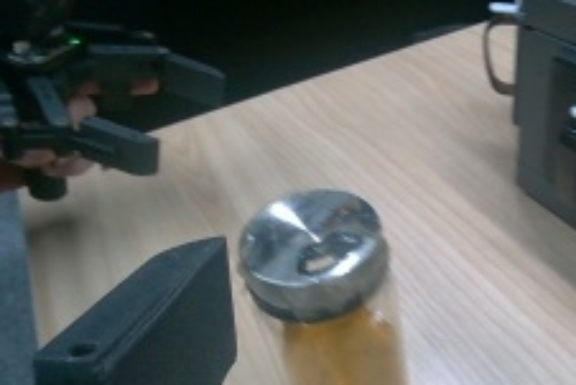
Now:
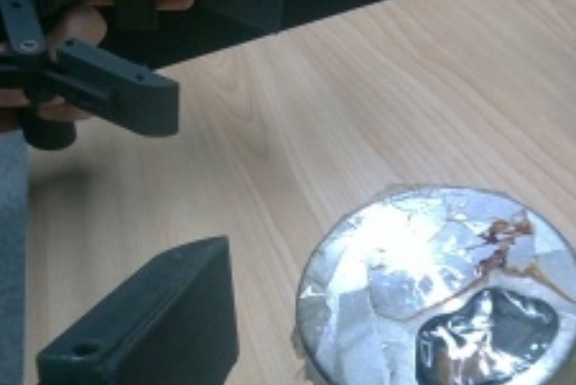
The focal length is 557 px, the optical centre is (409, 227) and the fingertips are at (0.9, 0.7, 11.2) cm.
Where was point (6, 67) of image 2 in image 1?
[46, 135]
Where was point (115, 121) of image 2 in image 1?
[117, 167]
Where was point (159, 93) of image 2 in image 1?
[147, 146]
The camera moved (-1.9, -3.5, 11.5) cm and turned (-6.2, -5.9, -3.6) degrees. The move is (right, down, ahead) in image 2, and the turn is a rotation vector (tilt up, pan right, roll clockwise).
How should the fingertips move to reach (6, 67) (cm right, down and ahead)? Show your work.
Match in image 1: (46, 135)
Lens distortion: small
With the camera's turn undone = (46, 135) rotated by (6.2, 5.9, 3.6) degrees = (123, 59)
Shift in x = 123 - 6 = 117 px
Pixels from centre = 123 - 409 = -286 px
Depth = (focal length · move right - pixels from centre · move ahead) / shift = (557 · (-1.9) - (-286) · 11.5) / 117 = (-1058.3 - (-3289)) / 117 = 2230.7 / 117 = 19.1 cm
Right of the camera ≈ -14.0 cm
Down from the camera ≈ -5.5 cm
From the fingertips = (right, down, depth) - fingertips = (-14.0, -5.5, 19.1) - (0.9, 0.7, 11.2) = (-14.9, -6.2, 7.9) cm
Between the fingers? no
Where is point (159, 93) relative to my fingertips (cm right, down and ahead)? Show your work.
Match in image 1: (147, 146)
Lens distortion: small
With the camera's turn undone = (147, 146) rotated by (6.2, 5.9, 3.6) degrees = (216, 74)
Shift in x = 216 - 159 = 57 px
Pixels from centre = 216 - 409 = -193 px
Depth = (focal length · move right - pixels from centre · move ahead) / shift = (557 · (-1.9) - (-193) · 11.5) / 57 = (-1058.3 - (-2219.5)) / 57 = 1161.2 / 57 = 20.4 cm
Right of the camera = (x - centre x) · depth / focal length = (159 - 409) · 20.4 / 557 = -9.2 cm
Down from the camera = (y - centre y) · depth / focal length = (93 - 227) · 20.4 / 557 = -4.9 cm
From the fingertips = (right, down, depth) - fingertips = (-9.2, -4.9, 20.4) - (0.9, 0.7, 11.2) = (-10.1, -5.6, 9.2) cm
Between the fingers? no
